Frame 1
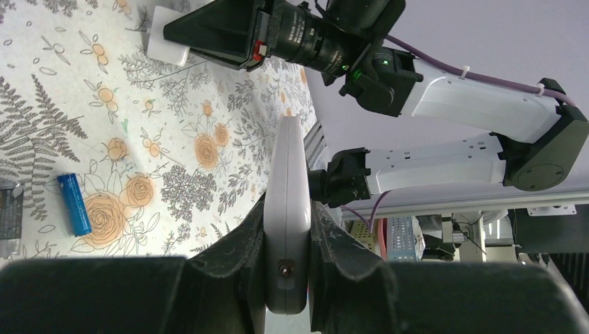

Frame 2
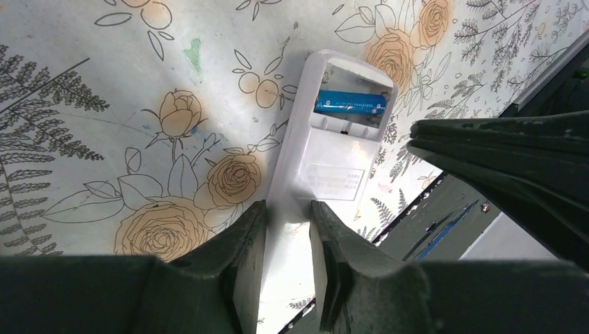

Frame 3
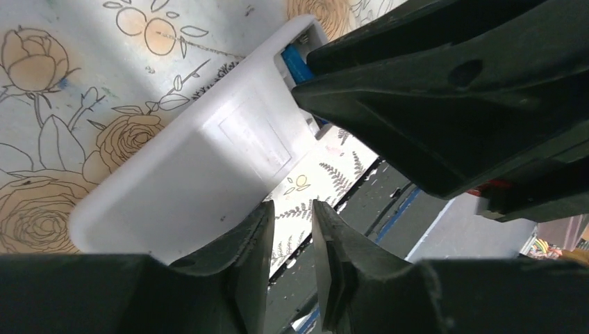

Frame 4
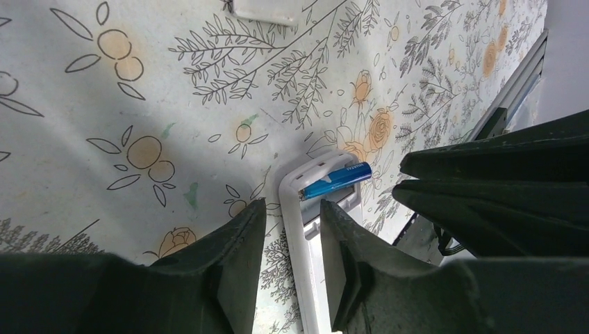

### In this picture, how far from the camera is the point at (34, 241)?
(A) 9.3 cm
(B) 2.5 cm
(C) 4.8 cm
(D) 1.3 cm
A

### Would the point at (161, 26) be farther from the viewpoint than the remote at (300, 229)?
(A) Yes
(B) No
B

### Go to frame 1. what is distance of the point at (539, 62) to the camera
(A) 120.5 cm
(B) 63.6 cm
B

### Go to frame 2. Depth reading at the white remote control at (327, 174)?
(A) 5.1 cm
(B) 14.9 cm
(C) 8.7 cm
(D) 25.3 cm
B

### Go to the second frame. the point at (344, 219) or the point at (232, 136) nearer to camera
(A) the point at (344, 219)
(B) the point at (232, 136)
B

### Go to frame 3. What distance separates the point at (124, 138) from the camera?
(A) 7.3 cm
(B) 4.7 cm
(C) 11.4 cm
C

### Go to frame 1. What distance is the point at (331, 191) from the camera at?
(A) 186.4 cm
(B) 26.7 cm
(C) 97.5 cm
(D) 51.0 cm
D

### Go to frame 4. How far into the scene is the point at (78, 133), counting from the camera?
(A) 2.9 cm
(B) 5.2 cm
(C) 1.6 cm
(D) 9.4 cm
D

